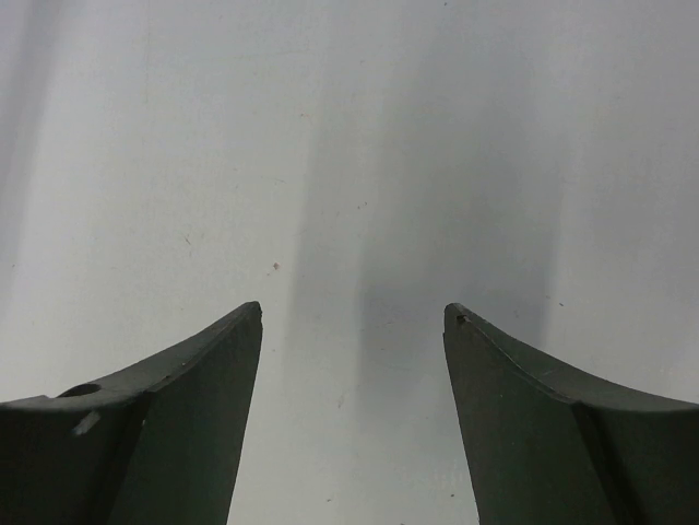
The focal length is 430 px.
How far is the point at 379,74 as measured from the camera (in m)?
0.224

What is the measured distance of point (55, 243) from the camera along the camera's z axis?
0.324 metres

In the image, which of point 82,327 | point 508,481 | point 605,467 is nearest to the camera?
point 605,467

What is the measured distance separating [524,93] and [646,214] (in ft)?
0.242

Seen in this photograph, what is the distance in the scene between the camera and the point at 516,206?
18.9 cm

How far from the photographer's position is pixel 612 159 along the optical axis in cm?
17.5

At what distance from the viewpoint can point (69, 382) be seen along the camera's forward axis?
0.301 m

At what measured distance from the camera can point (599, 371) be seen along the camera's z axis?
0.555ft

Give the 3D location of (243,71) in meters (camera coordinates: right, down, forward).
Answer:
(-0.065, -0.115, 0.263)

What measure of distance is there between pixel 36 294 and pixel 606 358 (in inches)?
14.94

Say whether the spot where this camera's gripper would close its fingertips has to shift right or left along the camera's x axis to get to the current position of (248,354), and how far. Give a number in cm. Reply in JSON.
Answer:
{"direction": "left", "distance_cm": 3.0}

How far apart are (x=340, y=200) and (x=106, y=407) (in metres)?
0.175

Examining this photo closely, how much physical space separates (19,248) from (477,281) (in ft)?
1.175

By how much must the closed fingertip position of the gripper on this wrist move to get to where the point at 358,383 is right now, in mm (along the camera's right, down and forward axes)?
(6, 45, 62)

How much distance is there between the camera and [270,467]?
22.7 cm

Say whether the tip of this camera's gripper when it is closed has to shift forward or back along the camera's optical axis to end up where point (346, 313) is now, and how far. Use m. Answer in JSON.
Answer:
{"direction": "forward", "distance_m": 0.068}

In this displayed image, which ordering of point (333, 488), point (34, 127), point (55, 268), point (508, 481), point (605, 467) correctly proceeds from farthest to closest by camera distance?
point (34, 127) > point (55, 268) > point (333, 488) > point (508, 481) > point (605, 467)

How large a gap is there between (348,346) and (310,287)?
0.038 m

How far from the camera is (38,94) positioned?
35.2cm

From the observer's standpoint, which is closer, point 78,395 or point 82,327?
point 78,395

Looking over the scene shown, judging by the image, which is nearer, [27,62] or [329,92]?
[329,92]

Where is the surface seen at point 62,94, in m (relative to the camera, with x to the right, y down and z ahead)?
(-0.227, -0.130, 0.339)

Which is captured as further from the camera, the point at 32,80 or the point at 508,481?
the point at 32,80

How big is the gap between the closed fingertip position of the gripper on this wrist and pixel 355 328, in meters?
0.068

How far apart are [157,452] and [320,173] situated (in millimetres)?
180

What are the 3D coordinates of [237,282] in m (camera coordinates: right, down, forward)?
(-0.065, 0.014, 0.248)

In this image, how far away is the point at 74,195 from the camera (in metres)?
0.319
